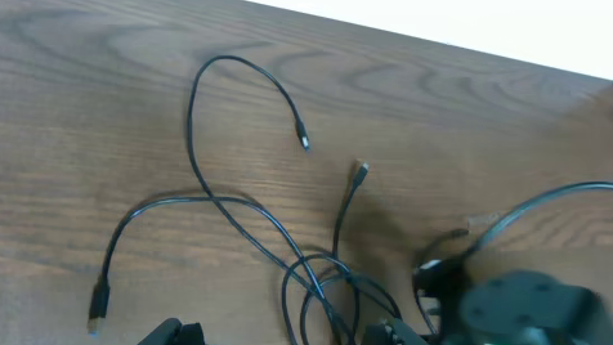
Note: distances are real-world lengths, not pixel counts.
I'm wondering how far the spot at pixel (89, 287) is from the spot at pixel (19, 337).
6.2 cm.

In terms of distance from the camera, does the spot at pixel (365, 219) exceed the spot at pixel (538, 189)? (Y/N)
N.

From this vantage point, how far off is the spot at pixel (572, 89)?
83.7 cm.

